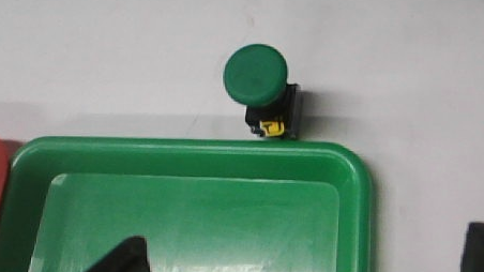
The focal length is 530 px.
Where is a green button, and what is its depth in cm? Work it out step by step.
Location: (255, 73)
Endpoints: (224, 70), (286, 79)
Apparent size = √((286 − 224)² + (79 − 70)²) = 63 px
Physical size ≈ 3.7 cm
Distance = focal length × physical size ÷ apparent size = 530 × 3.7 ÷ 63 = 31.1 cm
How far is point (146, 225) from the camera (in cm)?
36.3
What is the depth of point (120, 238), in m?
0.36
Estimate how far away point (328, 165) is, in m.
0.34
